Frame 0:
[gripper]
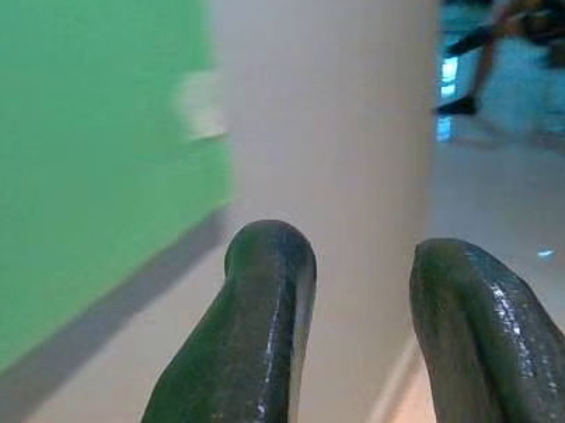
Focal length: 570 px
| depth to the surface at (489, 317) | 70 mm |
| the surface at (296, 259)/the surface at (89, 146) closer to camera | the surface at (296, 259) |
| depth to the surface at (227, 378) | 63 mm |
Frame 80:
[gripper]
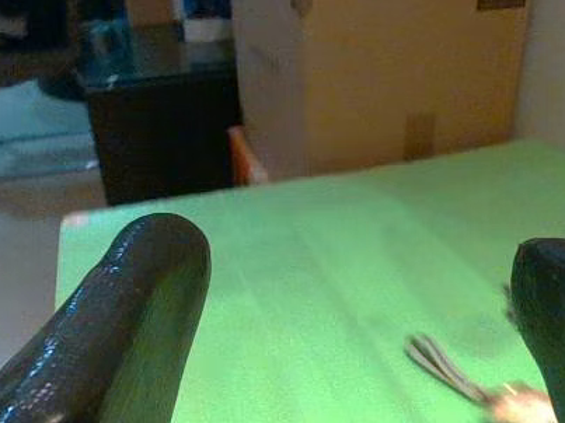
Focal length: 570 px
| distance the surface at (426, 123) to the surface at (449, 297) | 339 mm |
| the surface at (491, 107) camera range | 764 mm |
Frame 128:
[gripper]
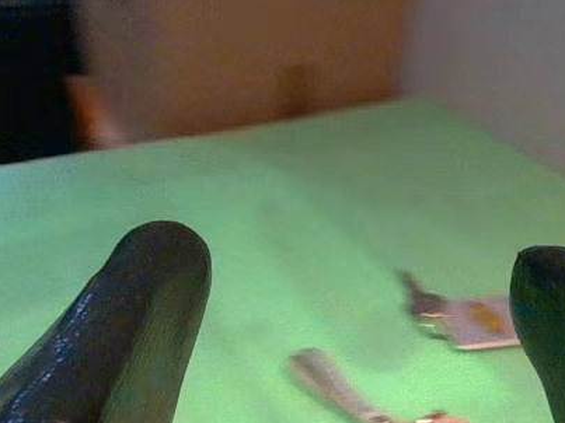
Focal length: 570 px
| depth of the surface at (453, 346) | 348 mm |
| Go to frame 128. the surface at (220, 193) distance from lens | 485 mm |
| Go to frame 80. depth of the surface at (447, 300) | 462 mm |
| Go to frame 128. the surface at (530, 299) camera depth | 94 mm |
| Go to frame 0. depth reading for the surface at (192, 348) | 69 mm |
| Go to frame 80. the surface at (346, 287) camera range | 484 mm |
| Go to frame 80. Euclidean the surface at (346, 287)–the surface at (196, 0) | 954 mm |
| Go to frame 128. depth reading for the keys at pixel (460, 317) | 371 mm |
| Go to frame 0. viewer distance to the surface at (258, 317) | 70 mm |
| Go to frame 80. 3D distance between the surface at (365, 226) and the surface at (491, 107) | 321 mm |
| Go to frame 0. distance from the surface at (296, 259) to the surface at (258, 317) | 18 mm |
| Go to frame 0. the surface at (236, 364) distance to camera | 64 mm |
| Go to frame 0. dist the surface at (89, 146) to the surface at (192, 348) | 249 mm |
